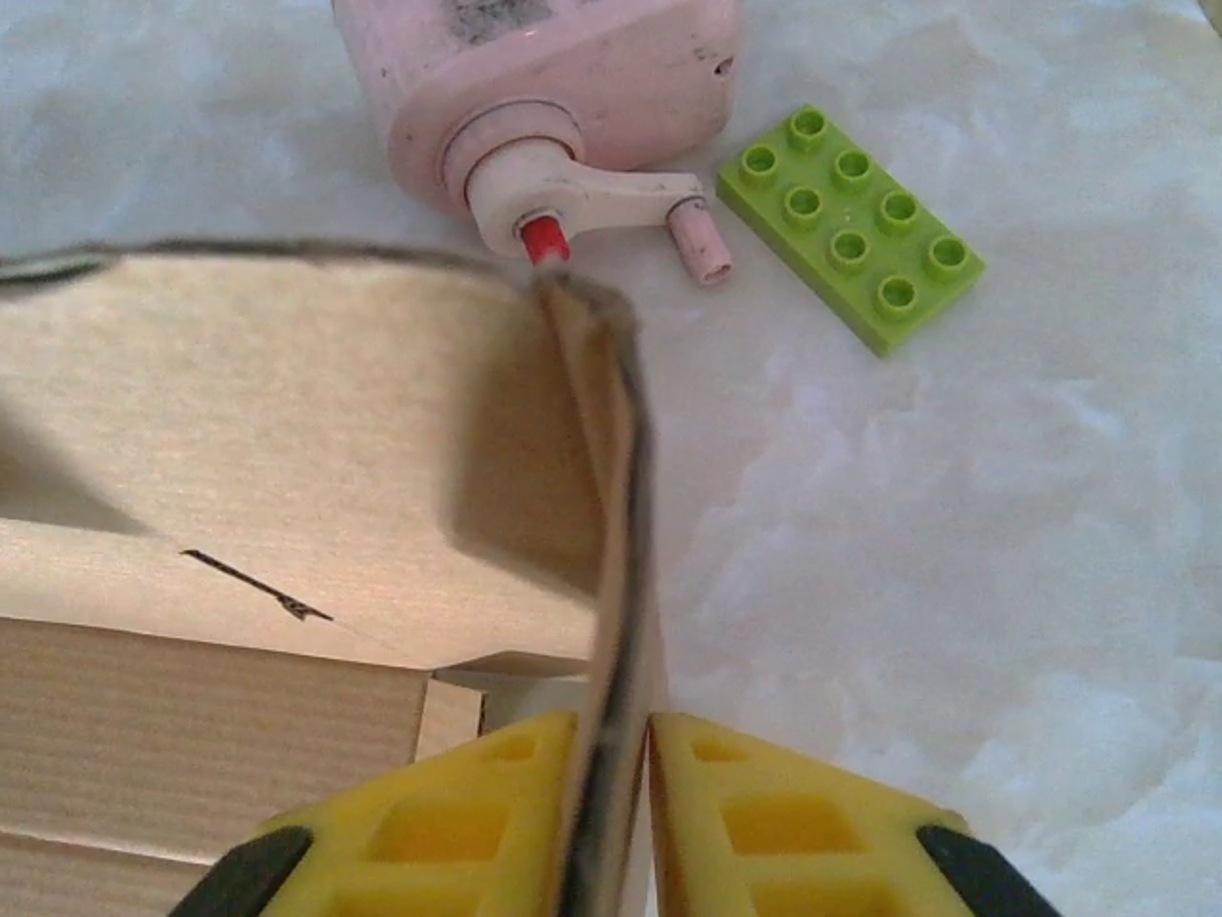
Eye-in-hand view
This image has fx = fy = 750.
Reading across the image the way English is read, which one comes earlier, the green brick at column 850, row 230 or the pink plastic toy at column 516, row 106? the pink plastic toy
If a crop box centered on the pink plastic toy at column 516, row 106 were slid until it was centered on the green brick at column 850, row 230, would it slide left or right? right
